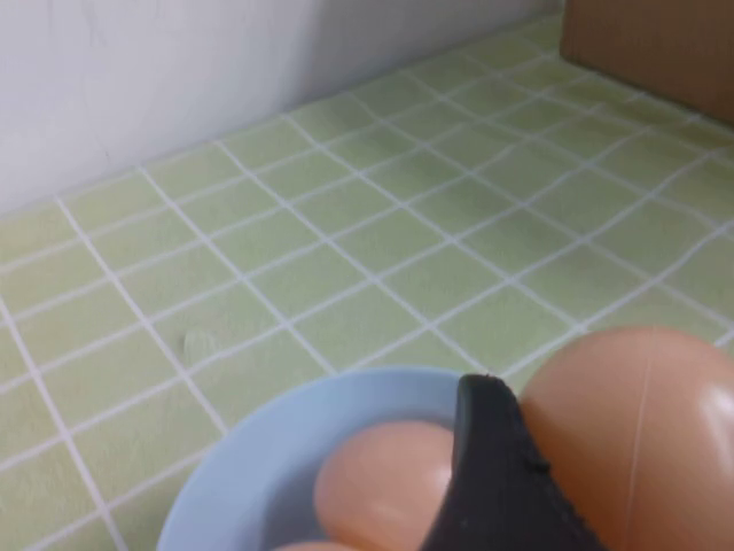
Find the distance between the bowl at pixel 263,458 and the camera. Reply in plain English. Maybe 23.7 cm.
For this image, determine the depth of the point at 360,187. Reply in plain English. 45.0 cm or so.
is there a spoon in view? no, there isn't one.
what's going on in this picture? a dark gripper finger is next to a brown egg, with more eggs in a light blue bowl on a green checked surface.
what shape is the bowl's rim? it's round.
